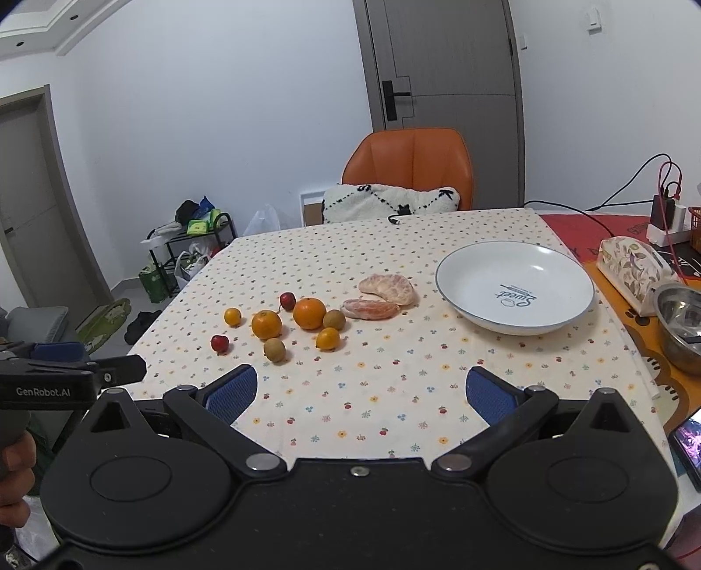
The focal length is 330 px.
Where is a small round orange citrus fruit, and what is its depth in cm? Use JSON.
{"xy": [307, 313], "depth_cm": 40.1}
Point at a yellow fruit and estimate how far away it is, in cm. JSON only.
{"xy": [266, 325], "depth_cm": 39.4}
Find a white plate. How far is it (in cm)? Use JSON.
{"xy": [512, 287], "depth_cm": 41.5}
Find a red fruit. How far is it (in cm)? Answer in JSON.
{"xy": [220, 343], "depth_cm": 38.9}
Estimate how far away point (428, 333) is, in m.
0.375
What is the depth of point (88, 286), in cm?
212.7
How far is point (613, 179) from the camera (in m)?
0.867
